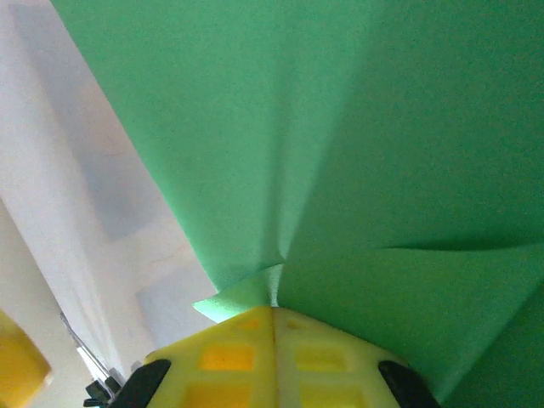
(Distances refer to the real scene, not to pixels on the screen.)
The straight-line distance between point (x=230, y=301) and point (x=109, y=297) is 17.4 centimeters.
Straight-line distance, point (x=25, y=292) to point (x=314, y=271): 64.2 centimeters.
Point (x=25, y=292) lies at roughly 54.5 centimeters from the camera.
